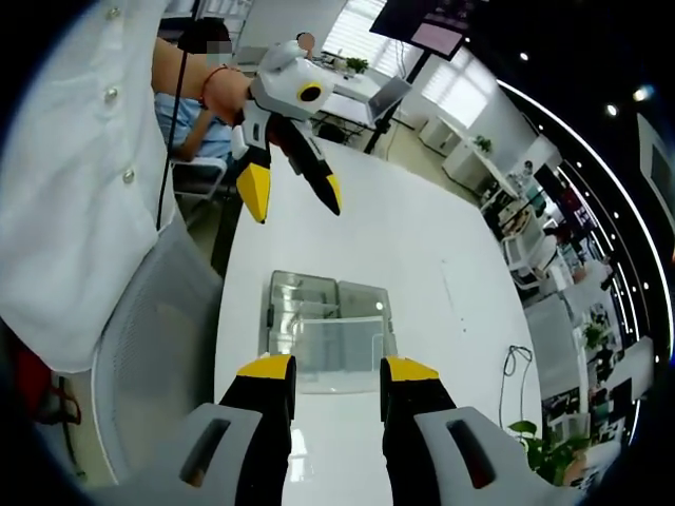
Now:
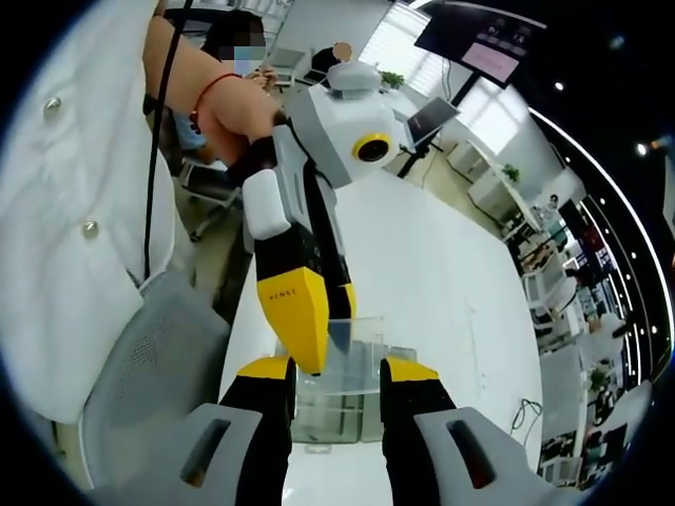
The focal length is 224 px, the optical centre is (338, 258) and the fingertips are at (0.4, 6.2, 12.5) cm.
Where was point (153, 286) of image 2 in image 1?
[163, 233]
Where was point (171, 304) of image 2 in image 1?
[175, 247]
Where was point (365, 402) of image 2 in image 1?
[344, 328]
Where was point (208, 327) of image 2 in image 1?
[204, 276]
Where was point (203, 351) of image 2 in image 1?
[200, 302]
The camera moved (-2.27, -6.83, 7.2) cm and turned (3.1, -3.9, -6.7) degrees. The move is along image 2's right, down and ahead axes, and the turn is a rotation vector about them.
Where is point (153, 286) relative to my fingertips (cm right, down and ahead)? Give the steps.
In image 1: (163, 233)
Lens distortion: too large to triangulate
Depth ≈ 15.3 cm
Right of the camera ≈ -17.0 cm
Down from the camera ≈ 2.6 cm
From the fingertips = (right, down, depth) − fingertips = (-17.0, 2.6, 15.3) − (0.4, 6.2, 12.5) = (-17.4, -3.6, 2.8) cm
Would the fingertips close on that exact spot? no
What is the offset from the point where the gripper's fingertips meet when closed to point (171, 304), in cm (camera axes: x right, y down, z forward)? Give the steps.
In image 1: (175, 247)
Lens distortion: too large to triangulate
Depth ≈ 17.6 cm
Right of the camera ≈ -16.8 cm
Down from the camera ≈ 4.6 cm
From the fingertips = (right, down, depth) − fingertips = (-16.8, 4.6, 17.6) − (0.4, 6.2, 12.5) = (-17.2, -1.6, 5.1) cm
Would the fingertips close on that exact spot? no
